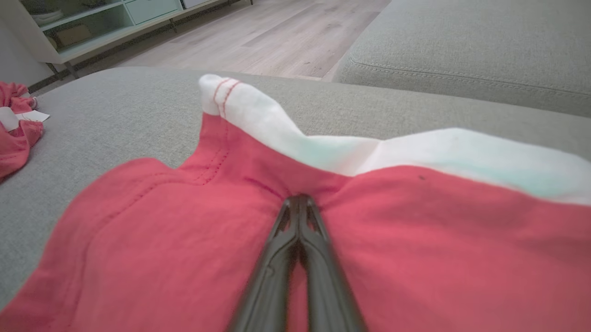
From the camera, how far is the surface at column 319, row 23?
approximately 1.639 m
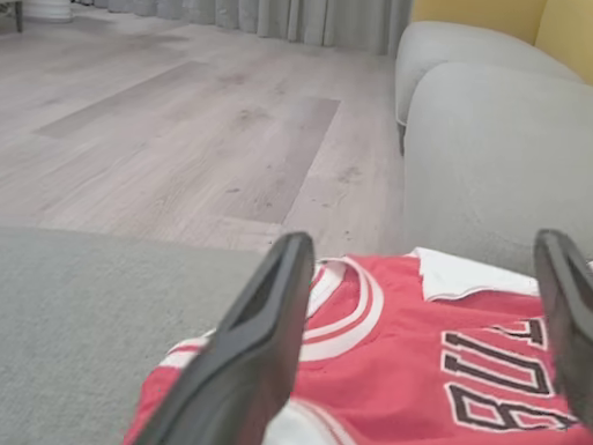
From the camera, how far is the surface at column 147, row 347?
approximately 0.306 m
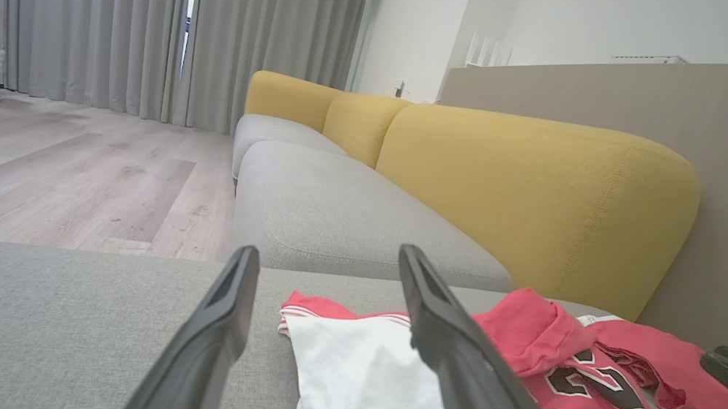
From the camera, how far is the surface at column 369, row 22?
approximately 3.243 m
